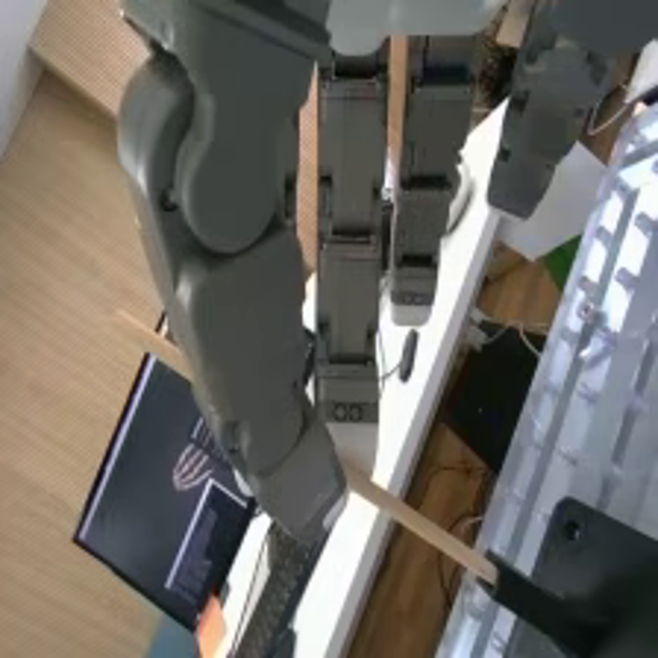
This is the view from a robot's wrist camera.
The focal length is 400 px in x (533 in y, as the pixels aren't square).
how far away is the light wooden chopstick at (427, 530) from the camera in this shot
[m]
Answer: 0.158 m
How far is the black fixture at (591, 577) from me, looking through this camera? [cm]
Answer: 15.5 cm
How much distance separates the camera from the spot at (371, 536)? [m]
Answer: 0.505 m
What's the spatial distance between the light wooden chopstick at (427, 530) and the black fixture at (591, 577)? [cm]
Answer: 6.5 cm
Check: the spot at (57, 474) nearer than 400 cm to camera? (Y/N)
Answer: Y
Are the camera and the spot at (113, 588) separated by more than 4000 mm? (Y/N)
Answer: N
